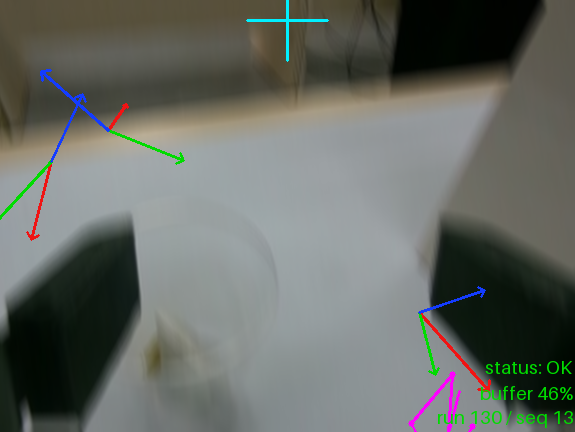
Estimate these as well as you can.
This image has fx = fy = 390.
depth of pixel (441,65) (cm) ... 144.9
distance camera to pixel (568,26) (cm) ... 16.0
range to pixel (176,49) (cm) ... 205.7
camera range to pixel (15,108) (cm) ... 142.8
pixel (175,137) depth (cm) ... 37.6
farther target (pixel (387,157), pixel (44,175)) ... pixel (387,157)
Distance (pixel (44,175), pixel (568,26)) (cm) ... 33.9
